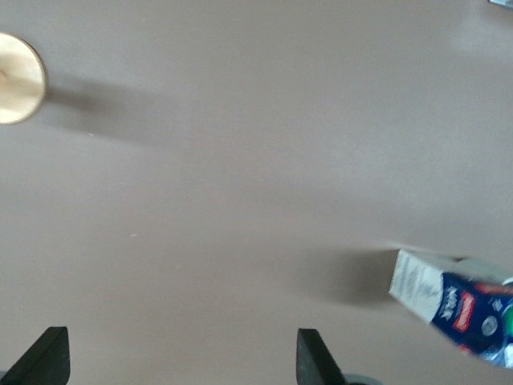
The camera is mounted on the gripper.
What's the fingertip-to-target distance if the target is the milk near (454, 302) in centimeters? -> 42.1cm
